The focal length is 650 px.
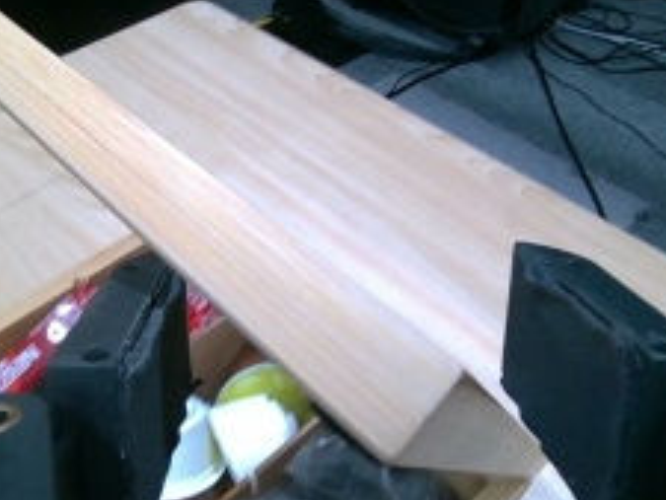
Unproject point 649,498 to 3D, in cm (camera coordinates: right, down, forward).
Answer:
(3.6, 2.8, 7.6)

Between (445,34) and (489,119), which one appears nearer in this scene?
(489,119)

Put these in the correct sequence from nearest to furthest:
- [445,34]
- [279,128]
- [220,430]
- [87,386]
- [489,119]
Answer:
[87,386] → [220,430] → [279,128] → [489,119] → [445,34]

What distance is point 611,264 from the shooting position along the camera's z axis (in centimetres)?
43.8

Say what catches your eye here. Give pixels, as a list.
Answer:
- lid [158, 187]

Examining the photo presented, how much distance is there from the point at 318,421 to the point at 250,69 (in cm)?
39.5

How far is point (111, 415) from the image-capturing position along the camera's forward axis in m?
0.07

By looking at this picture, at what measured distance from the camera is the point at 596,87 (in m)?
1.69

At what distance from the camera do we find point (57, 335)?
11.89 inches

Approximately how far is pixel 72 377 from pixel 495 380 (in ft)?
1.11

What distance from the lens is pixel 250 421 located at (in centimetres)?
28.7

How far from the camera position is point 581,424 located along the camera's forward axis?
3.18 inches

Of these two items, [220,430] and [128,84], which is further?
[128,84]

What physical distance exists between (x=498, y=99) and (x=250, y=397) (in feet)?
4.89

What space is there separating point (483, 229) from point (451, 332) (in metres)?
0.09

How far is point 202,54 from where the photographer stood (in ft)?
1.96

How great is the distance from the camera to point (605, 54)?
1.79 meters

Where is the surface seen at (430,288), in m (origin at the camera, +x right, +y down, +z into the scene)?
(0.062, 0.025, 0.419)
